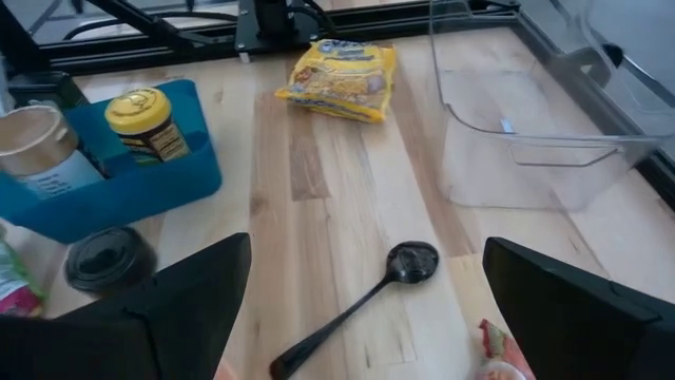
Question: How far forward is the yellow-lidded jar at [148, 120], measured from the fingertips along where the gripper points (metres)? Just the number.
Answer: 0.184

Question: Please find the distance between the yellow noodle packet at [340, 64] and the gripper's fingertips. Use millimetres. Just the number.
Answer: 360

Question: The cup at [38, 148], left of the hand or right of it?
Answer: left

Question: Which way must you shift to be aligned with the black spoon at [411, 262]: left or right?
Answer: right

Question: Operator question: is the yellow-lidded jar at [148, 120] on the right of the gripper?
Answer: nope

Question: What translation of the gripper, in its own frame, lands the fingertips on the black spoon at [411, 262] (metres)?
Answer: right: 0.053, then down: 0.105, then forward: 0.159

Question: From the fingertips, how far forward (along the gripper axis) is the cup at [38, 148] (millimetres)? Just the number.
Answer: 158

